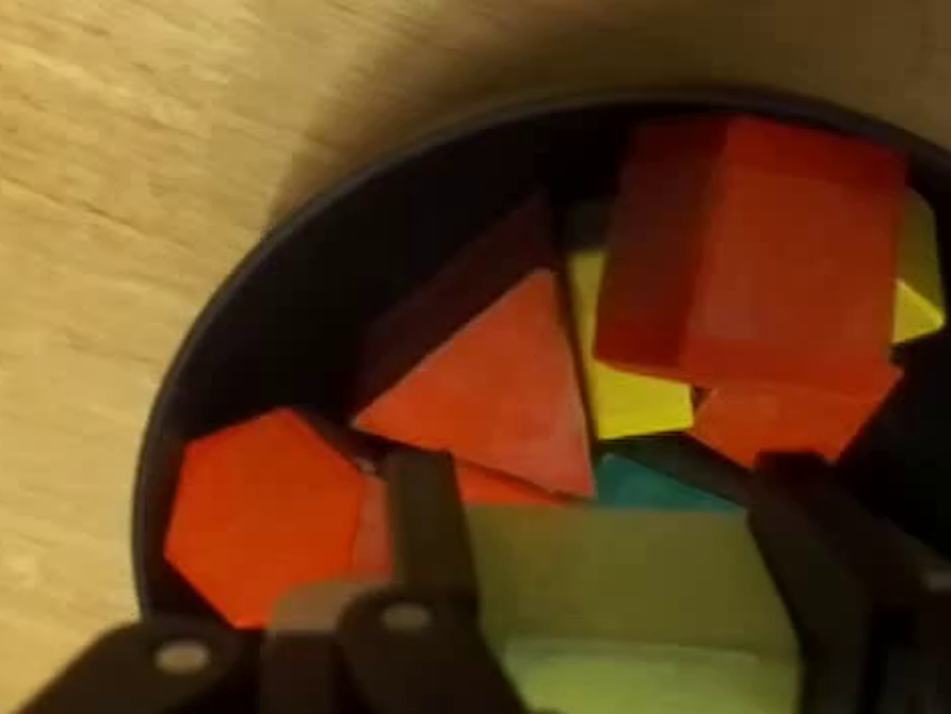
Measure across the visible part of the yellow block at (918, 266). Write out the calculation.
True size ≈ 2.2 cm
Opposite edges: (918, 194), (918, 337)
Apparent size = 337 - 194 = 143 px
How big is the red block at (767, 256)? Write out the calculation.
True size ≈ 4.2 cm
Opposite edges: (609, 234), (896, 275)
Apparent size = √((896 - 609)² + (275 - 234)²) = 290 px
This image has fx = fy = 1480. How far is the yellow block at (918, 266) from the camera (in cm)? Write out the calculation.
Distance = focal length × true size / apparent size = 1480 × 2.2 / 143 = 22.8 cm
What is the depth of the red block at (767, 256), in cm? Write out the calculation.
Distance = focal length × true size / apparent size = 1480 × 4.2 / 290 = 21.4 cm
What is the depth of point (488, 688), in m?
0.113
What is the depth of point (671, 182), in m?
0.223
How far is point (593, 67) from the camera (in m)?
0.270
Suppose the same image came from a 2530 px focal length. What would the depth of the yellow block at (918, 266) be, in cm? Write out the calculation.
Distance = focal length × true size / apparent size = 2530 × 2.2 / 143 = 38.9 cm
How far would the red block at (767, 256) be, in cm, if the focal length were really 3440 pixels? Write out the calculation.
Distance = focal length × true size / apparent size = 3440 × 4.2 / 290 = 49.8 cm
